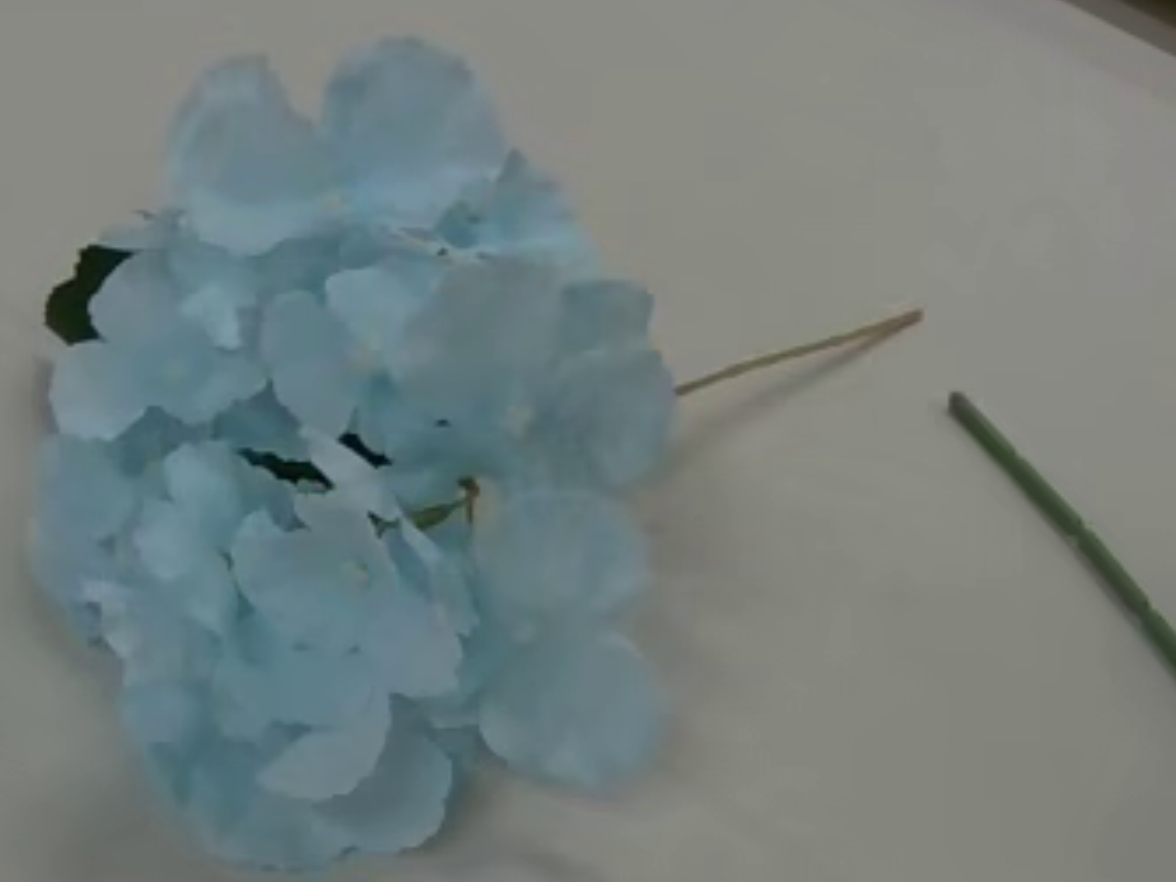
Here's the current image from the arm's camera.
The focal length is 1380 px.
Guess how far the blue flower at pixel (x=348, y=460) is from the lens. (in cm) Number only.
26.0
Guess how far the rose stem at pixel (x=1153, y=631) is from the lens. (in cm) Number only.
39.6
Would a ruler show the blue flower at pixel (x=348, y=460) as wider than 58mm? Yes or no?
yes
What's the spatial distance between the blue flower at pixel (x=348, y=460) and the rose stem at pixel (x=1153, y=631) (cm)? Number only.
24.7
